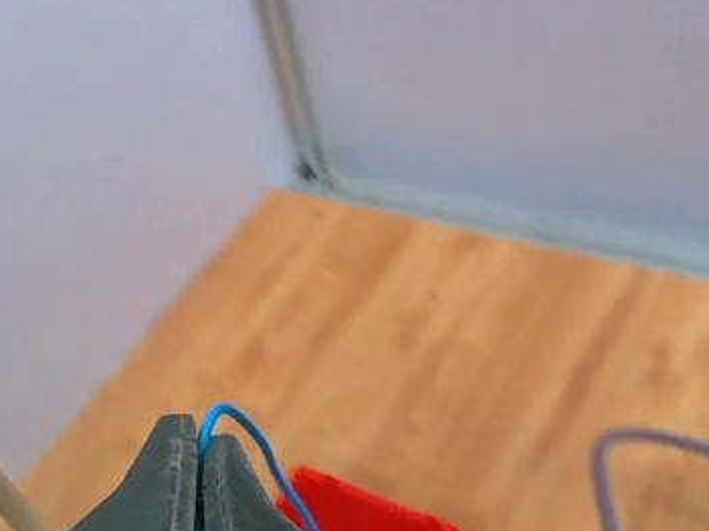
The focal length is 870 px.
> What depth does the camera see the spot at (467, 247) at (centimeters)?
Approximately 98.3 centimeters.
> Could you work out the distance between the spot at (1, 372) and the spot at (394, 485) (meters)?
Approximately 0.387 meters.
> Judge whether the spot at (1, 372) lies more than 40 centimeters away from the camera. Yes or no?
Yes.
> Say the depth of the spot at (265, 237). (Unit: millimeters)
Approximately 1055 millimeters.
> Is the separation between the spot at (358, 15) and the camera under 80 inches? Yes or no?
Yes.
